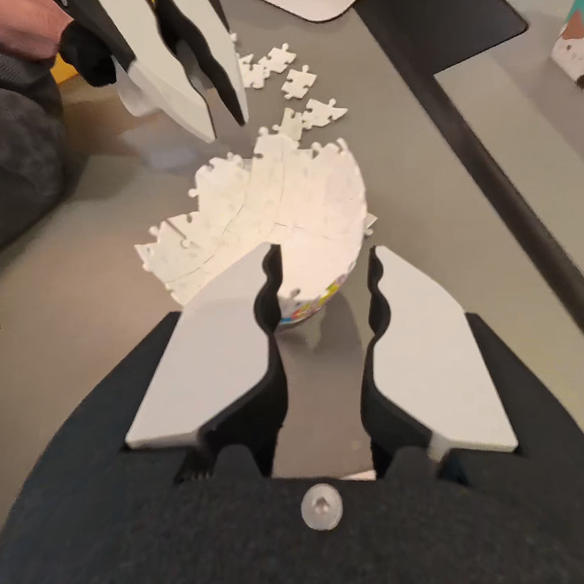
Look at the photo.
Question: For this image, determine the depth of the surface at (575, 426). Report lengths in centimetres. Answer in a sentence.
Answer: The surface at (575, 426) has a depth from the camera of 6.0 centimetres.

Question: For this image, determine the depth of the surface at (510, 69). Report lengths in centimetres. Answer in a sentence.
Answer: The surface at (510, 69) has a depth from the camera of 25.3 centimetres.

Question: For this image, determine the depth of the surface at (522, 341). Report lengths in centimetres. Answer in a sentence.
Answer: The surface at (522, 341) has a depth from the camera of 20.0 centimetres.

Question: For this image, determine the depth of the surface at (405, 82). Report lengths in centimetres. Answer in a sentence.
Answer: The surface at (405, 82) has a depth from the camera of 27.9 centimetres.

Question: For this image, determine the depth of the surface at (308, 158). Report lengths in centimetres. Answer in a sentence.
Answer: The surface at (308, 158) has a depth from the camera of 21.3 centimetres.

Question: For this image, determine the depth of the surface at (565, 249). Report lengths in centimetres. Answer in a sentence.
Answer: The surface at (565, 249) has a depth from the camera of 20.6 centimetres.

